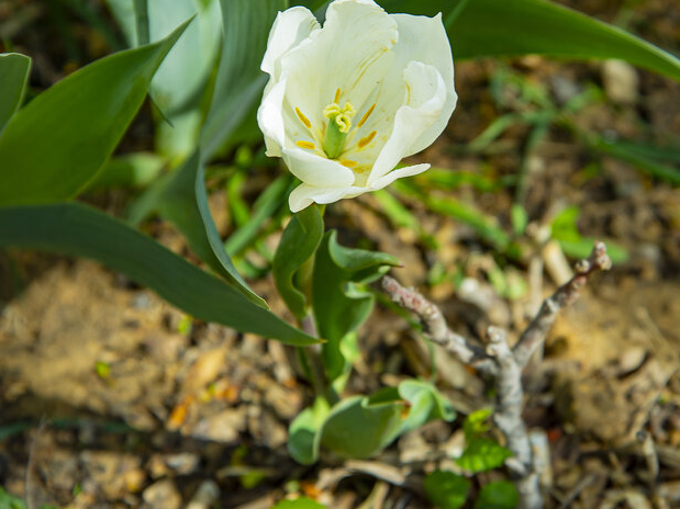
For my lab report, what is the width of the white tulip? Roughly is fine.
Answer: 6 cm.
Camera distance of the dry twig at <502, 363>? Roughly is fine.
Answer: 38 cm.
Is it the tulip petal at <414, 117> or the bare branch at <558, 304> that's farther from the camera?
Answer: The bare branch.
